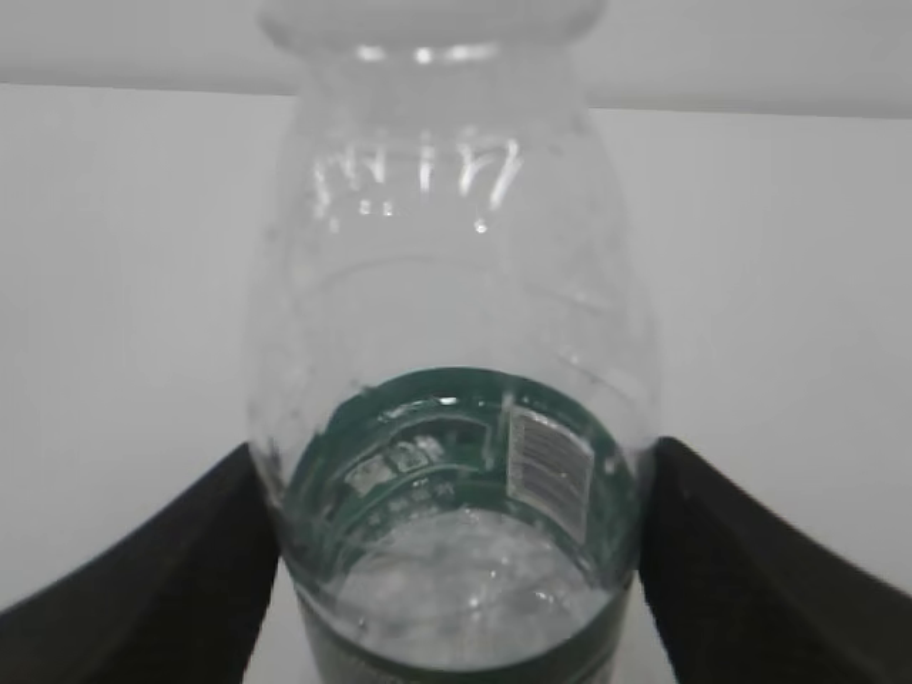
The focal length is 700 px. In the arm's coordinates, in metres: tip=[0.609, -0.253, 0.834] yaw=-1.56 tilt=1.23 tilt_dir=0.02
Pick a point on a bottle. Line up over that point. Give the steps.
Bottle: at (409, 146)
Spot straight below the gripper: (458, 650)
Offset right in the image: about -0.022 m
Offset up in the image: about 0.288 m
Image right, in the arm's axes = (cos(yaw), sin(yaw)) = (cos(-1.56), sin(-1.56)) = (0.011, -1.000)
Image up, in the arm's axes = (-sin(yaw), cos(yaw)) = (1.000, 0.011)
Move = offset right * image right + offset up * image up = -0.022 * (0.011, -1.000) + 0.288 * (1.000, 0.011) = (0.288, 0.025) m
New position = tip + move = (0.609, -0.253) + (0.288, 0.025) = (0.897, -0.228) m
Distance to move = sqrt(0.288^2 + 0.025^2) = 0.289 m
Lined up to begin with (within 0.02 m)? 0.289 >= 0.02, so no
